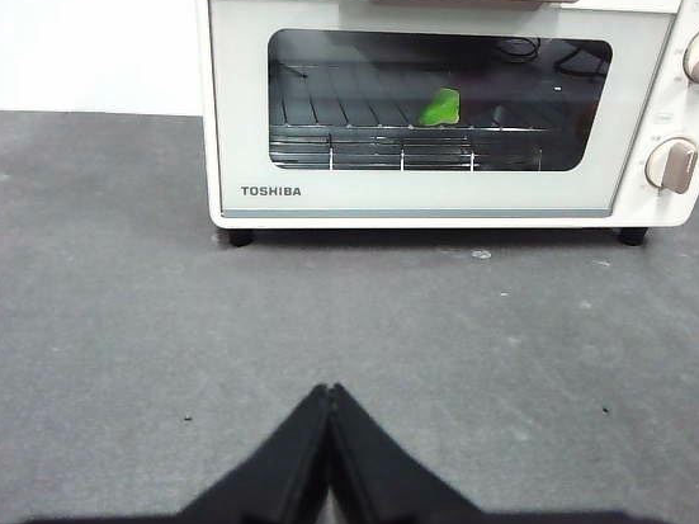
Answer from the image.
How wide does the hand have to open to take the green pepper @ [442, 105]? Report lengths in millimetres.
22 millimetres
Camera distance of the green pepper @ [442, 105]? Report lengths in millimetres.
385 millimetres
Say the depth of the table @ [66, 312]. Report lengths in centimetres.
36.1 centimetres
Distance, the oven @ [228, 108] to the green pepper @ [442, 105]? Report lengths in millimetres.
140 millimetres
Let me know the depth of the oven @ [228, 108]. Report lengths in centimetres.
36.4 centimetres
